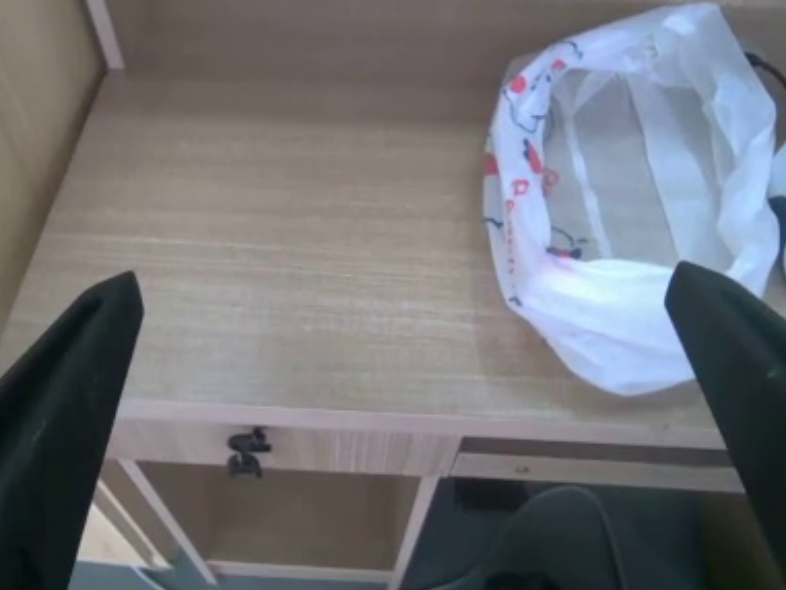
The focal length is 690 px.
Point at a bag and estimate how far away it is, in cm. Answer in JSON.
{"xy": [630, 145], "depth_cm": 57.3}
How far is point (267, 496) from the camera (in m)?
1.020
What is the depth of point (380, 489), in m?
1.033
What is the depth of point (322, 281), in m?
0.492
